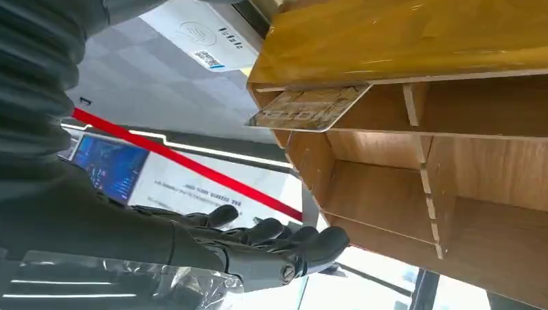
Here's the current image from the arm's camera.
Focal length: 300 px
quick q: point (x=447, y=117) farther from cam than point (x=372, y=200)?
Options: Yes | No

No

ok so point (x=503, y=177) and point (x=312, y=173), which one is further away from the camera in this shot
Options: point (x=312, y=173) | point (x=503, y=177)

point (x=312, y=173)

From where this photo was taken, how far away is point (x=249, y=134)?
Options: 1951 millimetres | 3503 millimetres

3503 millimetres

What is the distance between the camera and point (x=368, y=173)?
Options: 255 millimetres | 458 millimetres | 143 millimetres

255 millimetres

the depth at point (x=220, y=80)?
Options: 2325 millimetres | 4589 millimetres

2325 millimetres

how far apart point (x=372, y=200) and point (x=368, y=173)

26 millimetres

